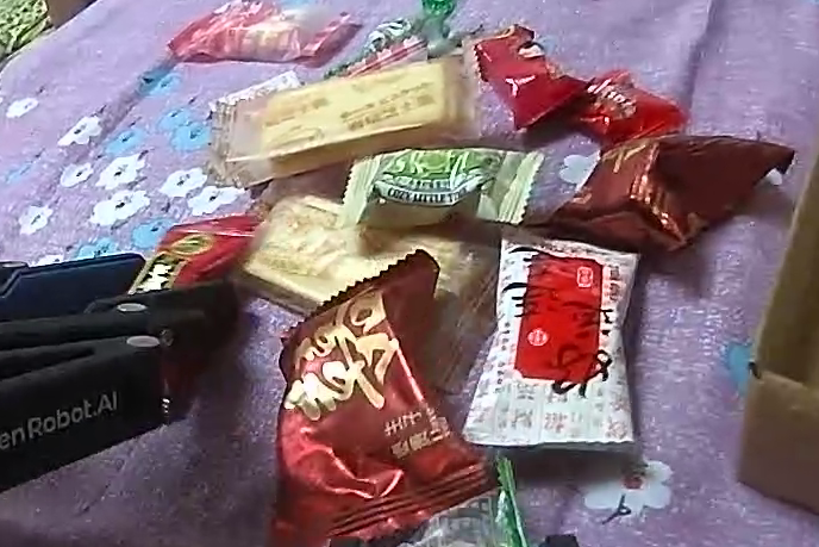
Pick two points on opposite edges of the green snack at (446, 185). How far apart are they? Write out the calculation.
Actual size ≈ 5.4 cm
Edge pixels: (347, 189), (533, 183)
Size in pixels = sqrt((533 - 347)^2 + (189 - 183)^2) = 186 px
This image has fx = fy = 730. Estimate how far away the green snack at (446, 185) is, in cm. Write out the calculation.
Depth = focal length * actual size / size in pixels = 730 * 5.4 / 186 = 21.2 cm
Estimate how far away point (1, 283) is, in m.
0.181
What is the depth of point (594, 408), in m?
0.162
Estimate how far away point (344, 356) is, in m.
0.165
